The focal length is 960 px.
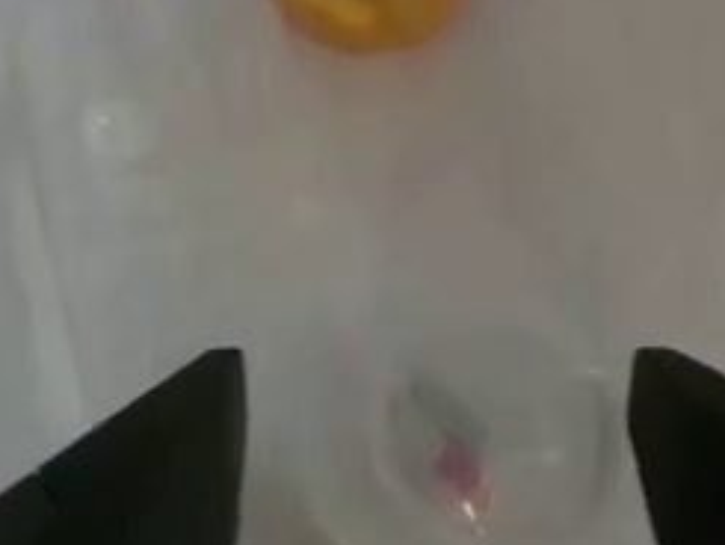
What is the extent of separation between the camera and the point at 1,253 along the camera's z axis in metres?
0.162

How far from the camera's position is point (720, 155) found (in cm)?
17.9

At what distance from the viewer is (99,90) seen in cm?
17.3

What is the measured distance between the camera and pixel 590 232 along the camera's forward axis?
0.172 meters

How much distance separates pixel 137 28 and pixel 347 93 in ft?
0.135

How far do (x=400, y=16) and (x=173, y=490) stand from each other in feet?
0.368

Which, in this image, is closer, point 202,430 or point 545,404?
point 202,430

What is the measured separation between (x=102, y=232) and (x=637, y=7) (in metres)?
0.111

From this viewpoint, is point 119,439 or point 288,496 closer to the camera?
point 119,439

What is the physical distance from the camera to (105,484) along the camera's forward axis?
72 mm

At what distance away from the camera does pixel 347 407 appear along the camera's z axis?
15.9 cm

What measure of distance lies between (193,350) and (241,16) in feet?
0.212

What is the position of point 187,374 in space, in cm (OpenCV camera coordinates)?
(-1.7, 1.0, 9.6)

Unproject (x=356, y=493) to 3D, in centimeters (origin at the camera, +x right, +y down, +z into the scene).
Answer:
(-0.1, 3.5, 15.5)

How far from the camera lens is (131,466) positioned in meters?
0.075

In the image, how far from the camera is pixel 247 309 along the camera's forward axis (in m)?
0.162

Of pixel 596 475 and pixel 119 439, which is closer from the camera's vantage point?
pixel 119 439
